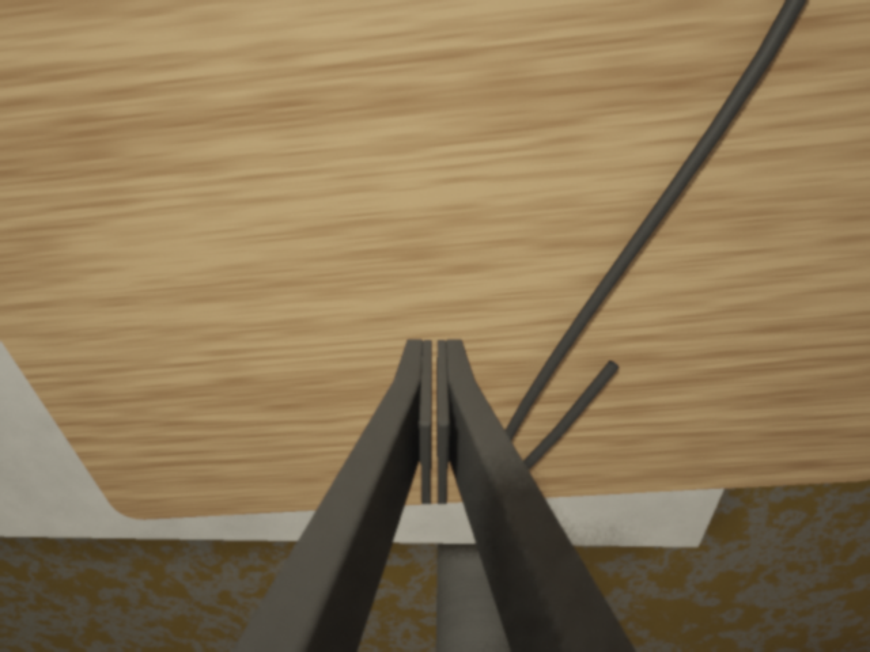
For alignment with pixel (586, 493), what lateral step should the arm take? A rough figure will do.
0.10 meters right
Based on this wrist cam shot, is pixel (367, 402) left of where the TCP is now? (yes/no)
yes
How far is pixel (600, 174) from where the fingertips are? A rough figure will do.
0.14 meters
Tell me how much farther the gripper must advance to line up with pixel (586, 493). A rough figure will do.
0.12 meters
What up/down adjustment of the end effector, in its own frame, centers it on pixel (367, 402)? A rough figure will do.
0.10 meters down
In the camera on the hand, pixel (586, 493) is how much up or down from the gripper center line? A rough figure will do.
0.18 meters down
